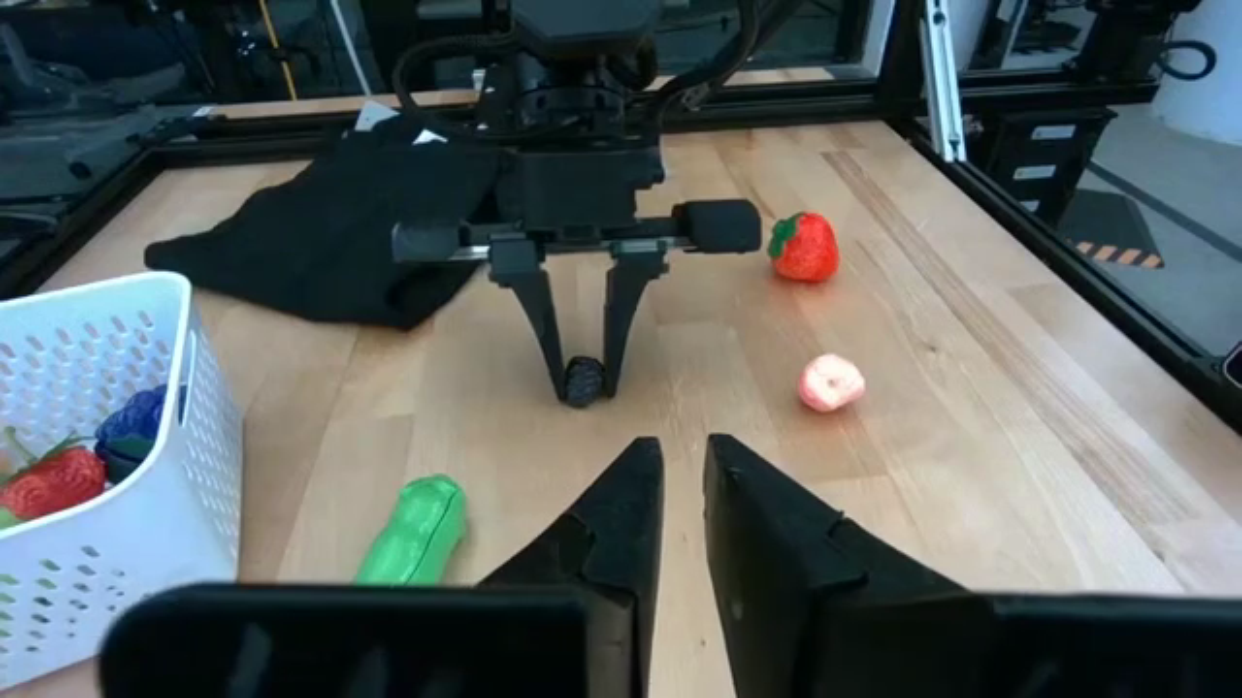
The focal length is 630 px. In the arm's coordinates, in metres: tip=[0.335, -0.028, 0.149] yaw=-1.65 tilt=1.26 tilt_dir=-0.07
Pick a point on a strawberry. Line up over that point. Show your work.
Strawberry: pixel (804, 253)
Spot straight below the gripper: below the image
Offset right in the image ~ 0.100 m
Offset up in the image ~ 0.286 m
Image right, in the arm's axes = (cos(yaw), sin(yaw)) = (cos(-1.65), sin(-1.65)) = (-0.079, -0.997)
Image up, in the arm's axes = (-sin(yaw), cos(yaw)) = (0.997, -0.079)
Move = offset right * image right + offset up * image up = 0.100 * (-0.079, -0.997) + 0.286 * (0.997, -0.079) = (0.277, -0.122) m
Target = tip + move = (0.335, -0.028) + (0.277, -0.122) = (0.612, -0.150) m
Length of the move = sqrt(0.277**2 + (-0.122)**2) = 0.303 m
Already lined up (within 0.02 m)? 0.303 >= 0.02, so no
